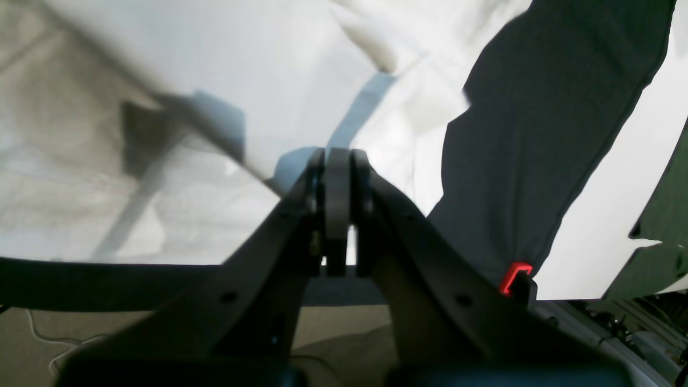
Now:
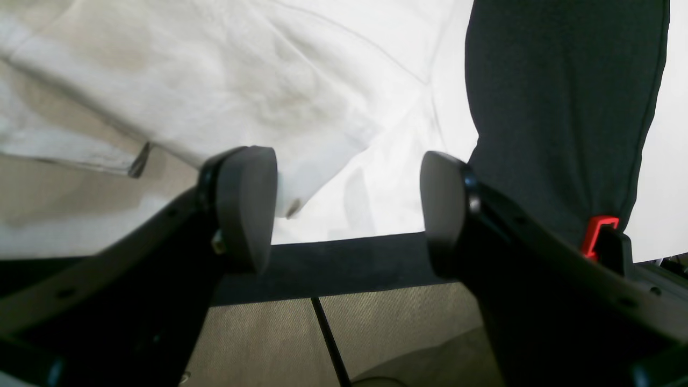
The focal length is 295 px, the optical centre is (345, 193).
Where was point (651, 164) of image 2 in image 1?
[566, 228]
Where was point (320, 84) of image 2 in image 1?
[325, 138]
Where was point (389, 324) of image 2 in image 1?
[323, 309]
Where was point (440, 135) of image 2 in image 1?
[412, 187]
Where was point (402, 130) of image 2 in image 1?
hidden
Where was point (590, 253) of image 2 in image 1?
[505, 291]
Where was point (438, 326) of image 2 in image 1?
[367, 316]
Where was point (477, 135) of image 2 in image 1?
[442, 193]
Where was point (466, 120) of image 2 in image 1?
[436, 179]
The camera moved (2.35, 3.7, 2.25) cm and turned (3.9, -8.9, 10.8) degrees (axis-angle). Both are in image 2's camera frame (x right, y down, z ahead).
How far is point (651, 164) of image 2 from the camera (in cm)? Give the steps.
Same point in image 1: (566, 228)
Lens distortion: small
Corrected for the turn = (566, 228) rotated by (-3.9, 8.9, -10.8) degrees = (655, 202)
Disparity in y = 202 - 164 = 38 px
Pixels from centre = 202 - 193 = 9 px
Depth = (focal length * move down - pixels from centre * move ahead) / disparity = (295 * 3.7 - 9 * 2.25) / 38 = (1091.5 - 20.25) / 38 = 1071.25 / 38 = 28.2 cm
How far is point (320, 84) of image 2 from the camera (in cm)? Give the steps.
Same point in image 1: (325, 138)
Lens distortion: small
Corrected for the turn = (325, 138) rotated by (-3.9, 8.9, -10.8) degrees = (363, 159)
Disparity in y = 159 - 84 = 75 px
Pixels from centre = 159 - 193 = -34 px
Depth = (focal length * move down - pixels from centre * move ahead) / disparity = (295 * 3.7 - (-34) * 2.25) / 75 = (1091.5 - (-76.5)) / 75 = 1168 / 75 = 15.6 cm
